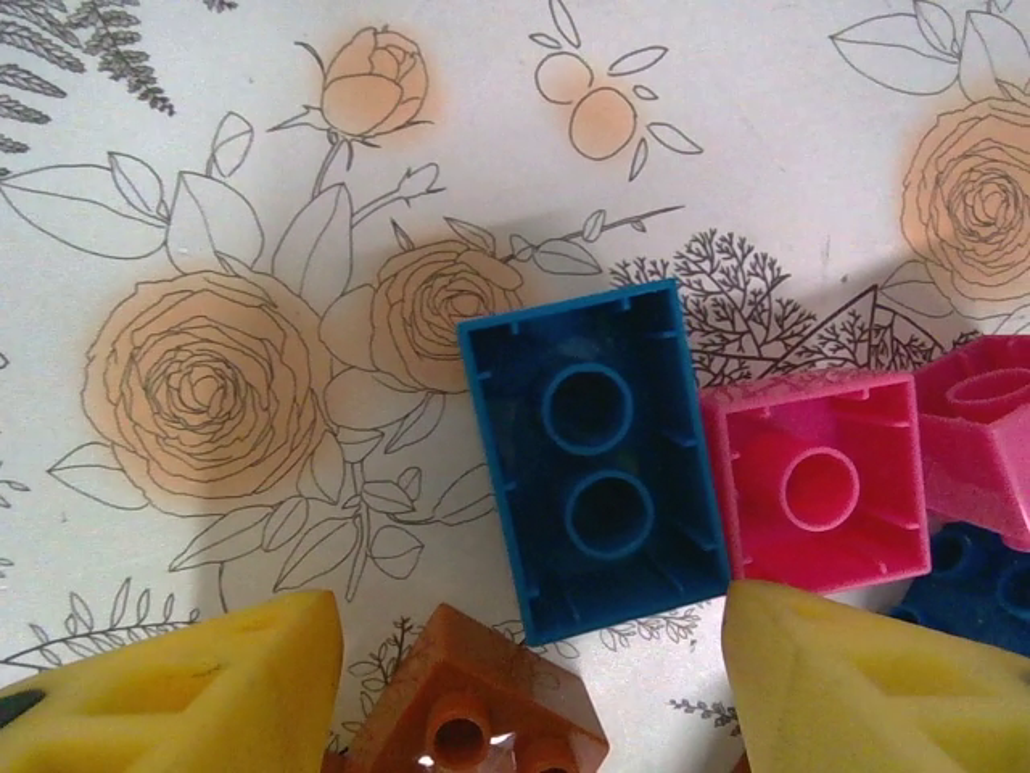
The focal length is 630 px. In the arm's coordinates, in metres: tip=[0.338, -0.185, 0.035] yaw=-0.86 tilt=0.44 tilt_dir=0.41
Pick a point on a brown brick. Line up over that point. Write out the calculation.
Brown brick: pixel (473, 725)
Going straight down, the gripper lands at: (532, 617)
Error right in the picture ≈ -0.009 m
Error up in the picture ≈ -0.015 m
Picture right, in the arm's axes = (cos(yaw), sin(yaw)) = (cos(-0.86), sin(-0.86)) = (0.652, -0.758)
Picture up, in the arm's axes = (-sin(yaw), cos(yaw)) = (0.758, 0.652)
Move = error right × picture right + error up × picture up = -0.009 × (0.652, -0.758) + (-0.015) × (0.758, 0.652) = (-0.017, -0.003) m
New position = tip + move = (0.338, -0.185) + (-0.017, -0.003) = (0.321, -0.188) m
Distance to move = √((-0.017)² + (-0.003)²) = 0.017 m
Already lined up (within 0.02 m)? 0.017 < 0.02, so yes
